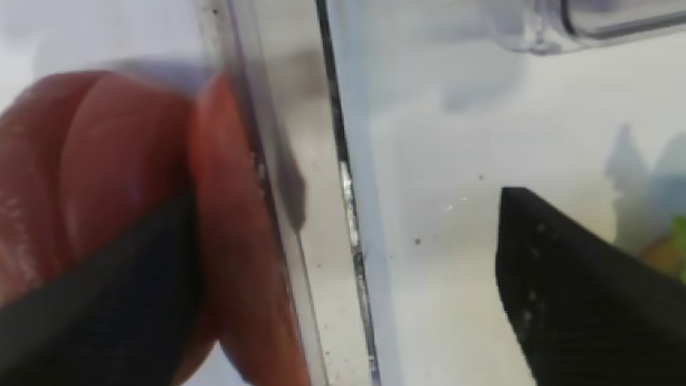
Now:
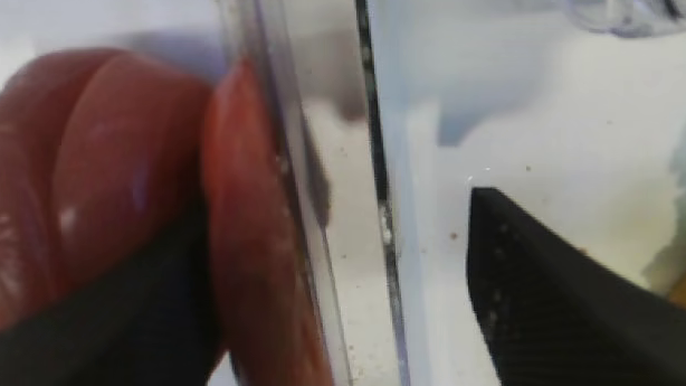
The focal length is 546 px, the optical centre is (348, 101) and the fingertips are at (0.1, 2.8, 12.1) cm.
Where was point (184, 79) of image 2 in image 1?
[169, 95]
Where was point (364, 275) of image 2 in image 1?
[337, 280]
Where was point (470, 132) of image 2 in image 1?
[428, 142]
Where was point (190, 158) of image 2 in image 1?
[178, 159]
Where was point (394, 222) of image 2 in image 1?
[362, 227]
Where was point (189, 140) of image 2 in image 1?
[176, 145]
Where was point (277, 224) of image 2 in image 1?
[256, 209]
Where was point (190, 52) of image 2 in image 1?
[175, 74]
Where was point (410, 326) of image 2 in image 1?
[379, 326]
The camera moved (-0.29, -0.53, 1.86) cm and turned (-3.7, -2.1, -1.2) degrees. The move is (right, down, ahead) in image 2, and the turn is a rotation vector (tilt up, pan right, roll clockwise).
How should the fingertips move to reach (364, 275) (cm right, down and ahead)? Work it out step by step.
Match in image 1: (337, 280)
Lens distortion: small
Corrected for the turn = (337, 280) rotated by (3.7, 2.1, 1.2) degrees = (354, 242)
Parallax in y = 242 - 275 = -33 px
Pixels from centre = 242 - 101 = 141 px
Depth = (focal length · move down - pixels from centre · move ahead) / parallax = (546 · (-0.53) - 141 · 1.86) / (-33) = (-289.38 - 262.26) / (-33) = -551.64 / (-33) = 16.7 cm
Right of the camera = (x - centre x) · depth / focal length = (364 - 348) · 16.7 / 546 = 0.5 cm
Down from the camera = (y - centre y) · depth / focal length = (275 - 101) · 16.7 / 546 = 5.3 cm
Offset = (right, down, depth) - fingertips = (0.5, 5.3, 16.7) - (0.1, 2.8, 12.1) = (0.4, 2.5, 4.6) cm
Between the fingers? no
